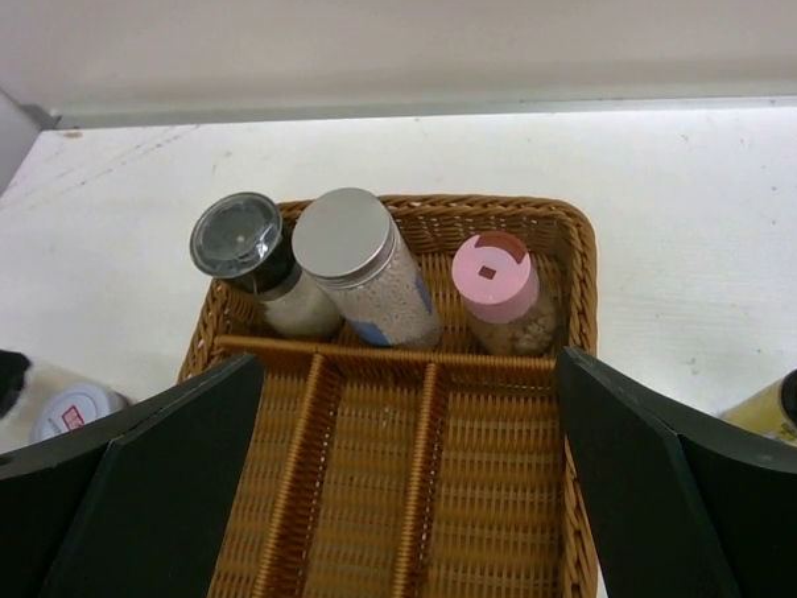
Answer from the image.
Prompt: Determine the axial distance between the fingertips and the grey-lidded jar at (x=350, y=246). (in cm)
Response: Still 11.9 cm.

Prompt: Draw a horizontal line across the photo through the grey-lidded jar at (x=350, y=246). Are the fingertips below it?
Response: Yes.

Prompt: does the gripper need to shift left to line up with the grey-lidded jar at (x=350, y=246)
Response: Yes.

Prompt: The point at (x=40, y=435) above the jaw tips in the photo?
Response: No.

